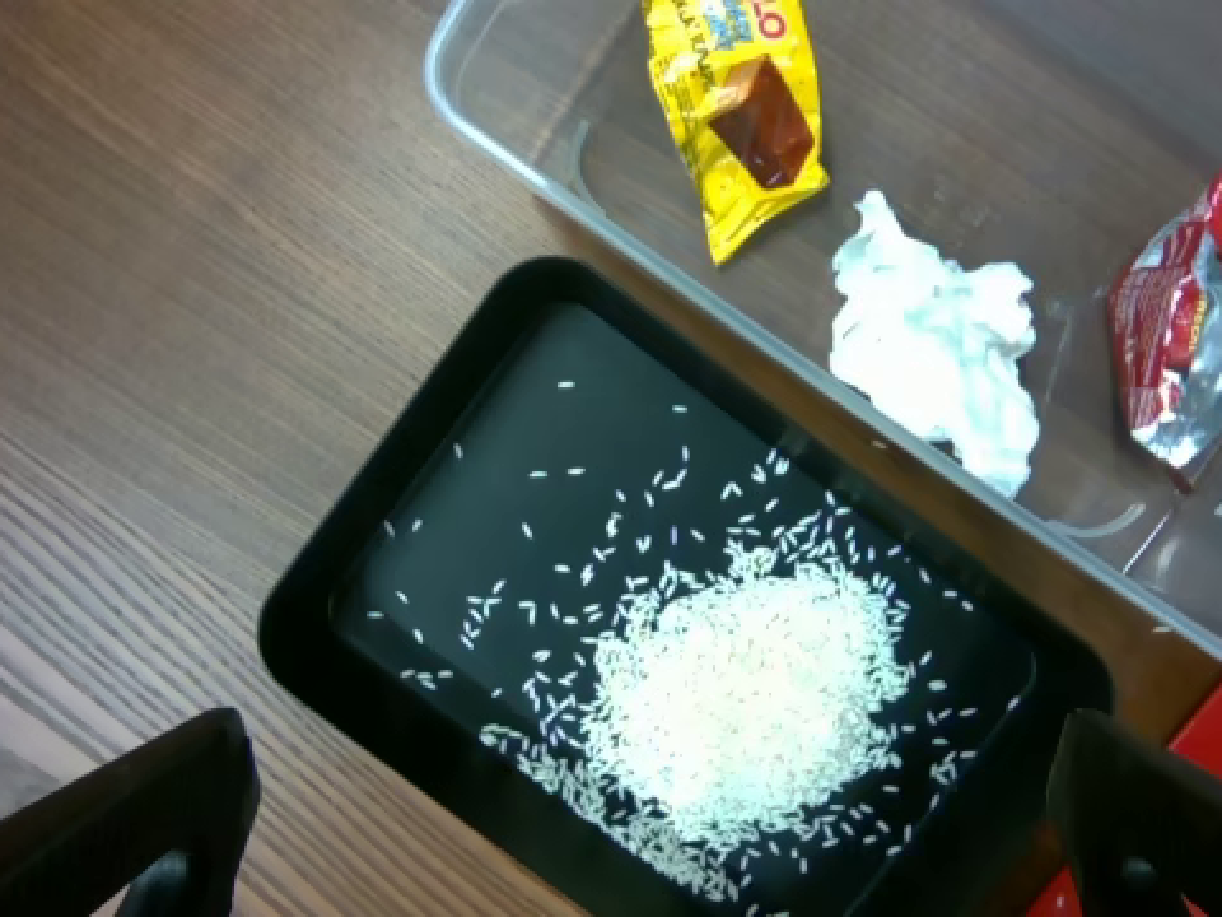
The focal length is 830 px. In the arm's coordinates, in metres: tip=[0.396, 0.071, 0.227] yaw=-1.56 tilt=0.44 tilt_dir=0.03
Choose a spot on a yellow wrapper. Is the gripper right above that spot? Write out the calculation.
Yellow wrapper: pixel (714, 36)
Going straight down, the gripper lands at: (663, 535)
Offset right in the image: about 0.015 m
Offset up in the image: about 0.170 m
Image right, in the arm's axes = (cos(yaw), sin(yaw)) = (cos(-1.56), sin(-1.56)) = (0.011, -1.000)
Image up, in the arm's axes = (-sin(yaw), cos(yaw)) = (1.000, 0.011)
Move = offset right * image right + offset up * image up = 0.015 * (0.011, -1.000) + 0.170 * (1.000, 0.011) = (0.170, -0.013) m
Target = tip + move = (0.396, 0.071) + (0.170, -0.013) = (0.566, 0.058) m
Length of the move = sqrt(0.170^2 + (-0.013)^2) = 0.170 m
Lined up (within 0.02 m)? 0.170 >= 0.02, so no
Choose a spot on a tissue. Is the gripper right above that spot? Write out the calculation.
Tissue: pixel (933, 322)
Going straight down, the gripper lands at: (663, 535)
Offset right in the image: about 0.096 m
Offset up in the image: about 0.081 m
Image right, in the arm's axes = (cos(yaw), sin(yaw)) = (cos(-1.56), sin(-1.56)) = (0.011, -1.000)
Image up, in the arm's axes = (-sin(yaw), cos(yaw)) = (1.000, 0.011)
Move = offset right * image right + offset up * image up = 0.096 * (0.011, -1.000) + 0.081 * (1.000, 0.011) = (0.082, -0.095) m
Target = tip + move = (0.396, 0.071) + (0.082, -0.095) = (0.478, -0.024) m
Length of the move = sqrt(0.082^2 + (-0.095)^2) = 0.125 m
Lined up (within 0.02 m)? 0.125 >= 0.02, so no
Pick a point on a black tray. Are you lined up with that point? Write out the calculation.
Black tray: pixel (566, 385)
Going straight down, the gripper lands at: (663, 535)
Offset right in the image: about -0.039 m
Offset up in the image: about 0.058 m
Image right, in the arm's axes = (cos(yaw), sin(yaw)) = (cos(-1.56), sin(-1.56)) = (0.011, -1.000)
Image up, in the arm's axes = (-sin(yaw), cos(yaw)) = (1.000, 0.011)
Move = offset right * image right + offset up * image up = -0.039 * (0.011, -1.000) + 0.058 * (1.000, 0.011) = (0.058, 0.040) m
Target = tip + move = (0.396, 0.071) + (0.058, 0.040) = (0.454, 0.111) m
Length of the move = sqrt(0.058^2 + 0.040^2) = 0.070 m
Lined up (within 0.02 m)? 0.070 >= 0.02, so no
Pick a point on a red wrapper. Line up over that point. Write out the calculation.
Red wrapper: pixel (1200, 294)
Going straight down, the gripper lands at: (663, 535)
Offset right in the image: about 0.181 m
Offset up in the image: about 0.089 m
Image right, in the arm's axes = (cos(yaw), sin(yaw)) = (cos(-1.56), sin(-1.56)) = (0.011, -1.000)
Image up, in the arm's axes = (-sin(yaw), cos(yaw)) = (1.000, 0.011)
Move = offset right * image right + offset up * image up = 0.181 * (0.011, -1.000) + 0.089 * (1.000, 0.011) = (0.091, -0.180) m
Target = tip + move = (0.396, 0.071) + (0.091, -0.180) = (0.487, -0.109) m
Length of the move = sqrt(0.091^2 + (-0.180)^2) = 0.202 m
Lined up before the move (within 0.02 m)? 0.202 >= 0.02, so no
